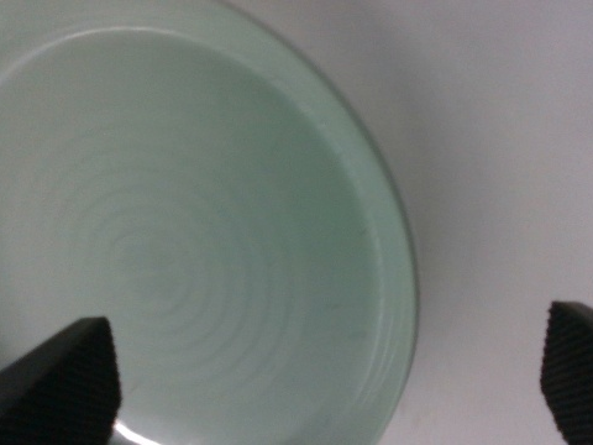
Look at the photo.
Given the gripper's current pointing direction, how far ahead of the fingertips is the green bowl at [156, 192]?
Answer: 8.0 cm
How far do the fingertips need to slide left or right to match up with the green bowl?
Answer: left 5.9 cm
